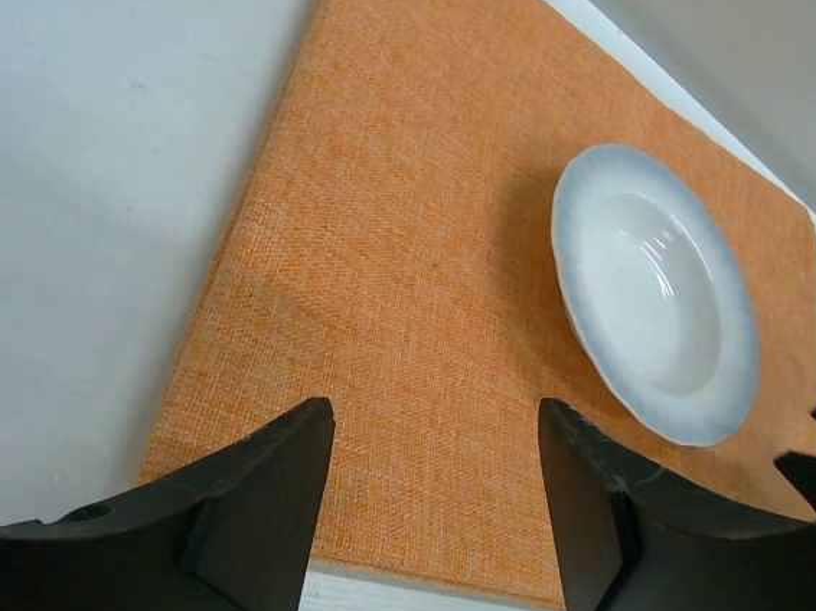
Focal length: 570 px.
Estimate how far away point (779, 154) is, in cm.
58.4
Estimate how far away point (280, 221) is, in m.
0.22
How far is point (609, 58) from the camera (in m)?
0.40
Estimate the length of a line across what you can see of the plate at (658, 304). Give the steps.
Real size ≈ 17.6 cm
Edge pixels: (584, 154), (726, 437)
Apparent size = √((726 - 584)² + (437 - 154)²) = 317 px
